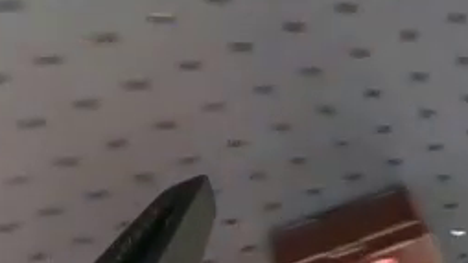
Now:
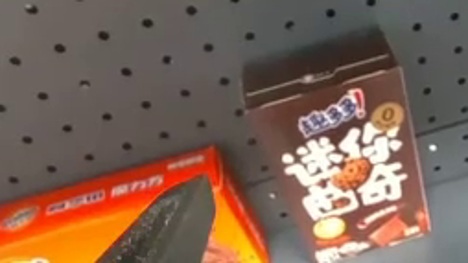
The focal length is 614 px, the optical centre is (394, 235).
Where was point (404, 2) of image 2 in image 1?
[428, 159]
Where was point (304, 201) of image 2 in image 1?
out of view
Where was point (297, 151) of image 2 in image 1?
out of view
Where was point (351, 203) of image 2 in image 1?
out of view
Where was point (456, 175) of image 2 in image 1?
out of view
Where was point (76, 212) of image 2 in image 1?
out of view
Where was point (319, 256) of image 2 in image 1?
out of view
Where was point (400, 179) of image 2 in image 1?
out of view
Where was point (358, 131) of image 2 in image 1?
out of view
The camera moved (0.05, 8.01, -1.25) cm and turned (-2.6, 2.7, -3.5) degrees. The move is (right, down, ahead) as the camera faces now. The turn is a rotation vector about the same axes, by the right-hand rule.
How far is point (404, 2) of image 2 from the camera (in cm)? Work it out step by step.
Match in image 1: (428, 159)
Lens distortion: small
Without the rotation = (428, 159) rotated by (2.6, -2.7, 3.5) degrees = (405, 132)
Disparity in y = 132 - 2 = 130 px
Pixels from centre = 132 - 235 = -103 px
Depth = (focal length × move down - pixels from centre × move ahead) / disparity = (614 × 8.01 - (-103) × (-1.25)) / 130 = (4918.14 - 128.75) / 130 = 4789.39 / 130 = 36.8 cm
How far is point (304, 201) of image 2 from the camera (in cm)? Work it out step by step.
Match in image 1: out of view, so can't triangulate
Depth ≈ 40.0 cm
